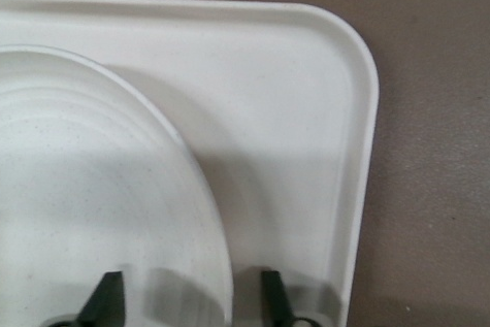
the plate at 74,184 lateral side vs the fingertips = left
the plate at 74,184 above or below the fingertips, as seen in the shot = above
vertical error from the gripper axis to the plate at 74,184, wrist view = up by 0.040 metres
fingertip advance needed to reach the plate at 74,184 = 0.022 metres
